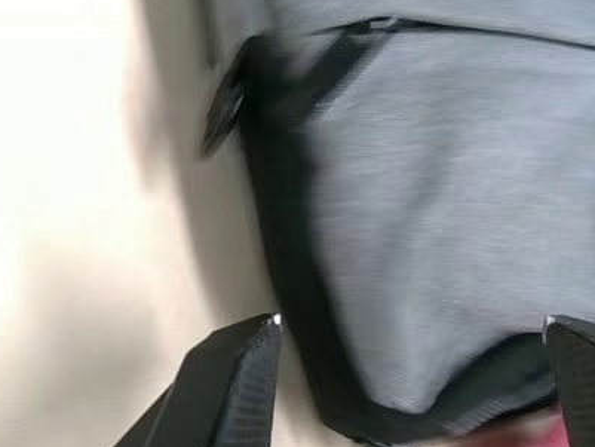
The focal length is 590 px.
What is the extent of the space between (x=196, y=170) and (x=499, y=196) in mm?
78

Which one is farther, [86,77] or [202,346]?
[86,77]

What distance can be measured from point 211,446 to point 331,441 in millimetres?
86

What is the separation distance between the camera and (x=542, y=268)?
14.3 centimetres

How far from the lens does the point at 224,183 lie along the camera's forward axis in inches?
6.18

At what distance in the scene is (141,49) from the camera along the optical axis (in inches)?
6.45

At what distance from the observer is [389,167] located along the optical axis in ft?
0.47

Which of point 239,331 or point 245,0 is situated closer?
point 239,331

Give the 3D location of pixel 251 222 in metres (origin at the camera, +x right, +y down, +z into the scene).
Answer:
(-0.012, 0.000, 0.154)

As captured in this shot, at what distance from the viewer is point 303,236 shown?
148 mm

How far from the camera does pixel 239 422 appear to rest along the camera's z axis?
7.0 centimetres

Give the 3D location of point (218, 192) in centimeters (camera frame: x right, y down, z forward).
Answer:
(-2.0, -0.8, 15.6)

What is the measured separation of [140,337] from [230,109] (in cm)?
6.3

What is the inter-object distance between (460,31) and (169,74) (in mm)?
79

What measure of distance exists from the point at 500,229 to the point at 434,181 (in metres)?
0.02

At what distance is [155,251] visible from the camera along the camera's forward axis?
5.81 inches

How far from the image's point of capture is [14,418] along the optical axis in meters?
0.12

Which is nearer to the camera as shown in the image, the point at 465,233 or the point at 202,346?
the point at 202,346

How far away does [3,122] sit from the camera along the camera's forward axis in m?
0.14

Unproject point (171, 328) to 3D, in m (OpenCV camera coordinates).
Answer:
(-0.030, 0.025, 0.142)
